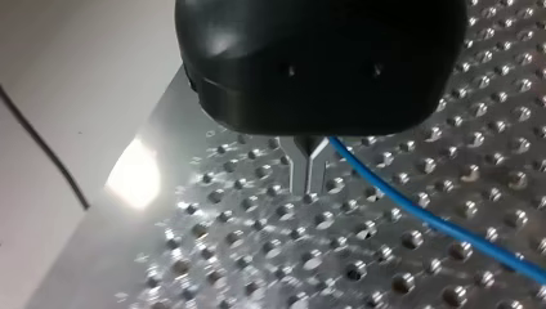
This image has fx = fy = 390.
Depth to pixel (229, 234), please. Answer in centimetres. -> Roughly 19.6 cm.
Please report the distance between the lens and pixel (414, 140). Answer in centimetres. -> Roughly 20.4 cm.
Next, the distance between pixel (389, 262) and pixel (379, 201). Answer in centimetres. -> Roughly 3.0 cm.
